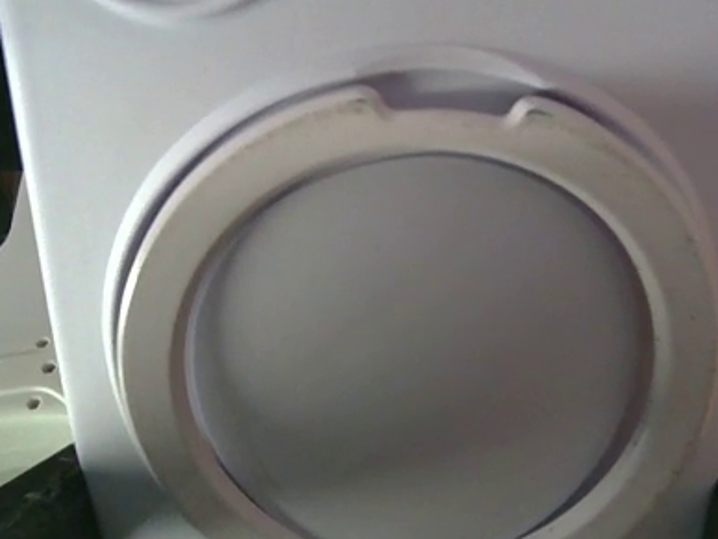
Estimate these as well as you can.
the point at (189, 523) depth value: 75 mm
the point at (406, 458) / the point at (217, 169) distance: 37 mm
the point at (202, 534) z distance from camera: 75 mm
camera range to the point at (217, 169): 61 mm
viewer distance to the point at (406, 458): 78 mm
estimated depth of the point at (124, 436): 77 mm
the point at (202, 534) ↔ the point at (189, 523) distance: 2 mm
